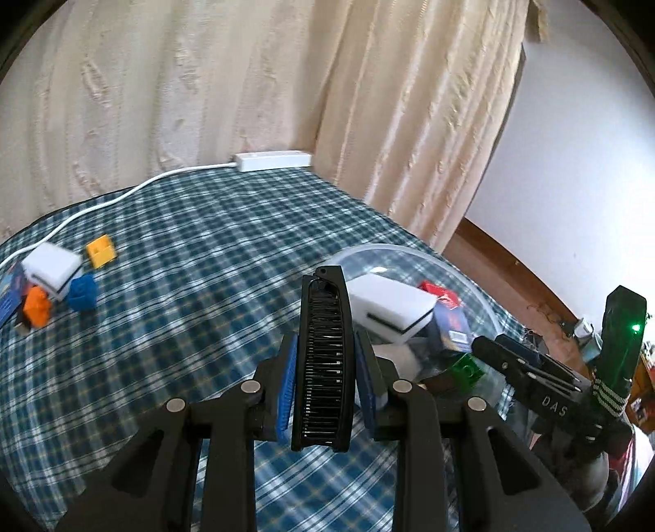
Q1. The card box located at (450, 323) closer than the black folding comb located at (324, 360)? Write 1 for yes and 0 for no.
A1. 0

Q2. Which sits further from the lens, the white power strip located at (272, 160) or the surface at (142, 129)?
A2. the white power strip located at (272, 160)

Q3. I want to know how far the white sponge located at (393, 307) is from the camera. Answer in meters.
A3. 0.206 m

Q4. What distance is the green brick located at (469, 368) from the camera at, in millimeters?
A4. 202 mm

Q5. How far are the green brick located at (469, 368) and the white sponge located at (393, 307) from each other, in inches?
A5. 4.1 in

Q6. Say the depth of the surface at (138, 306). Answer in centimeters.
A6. 19.7 cm

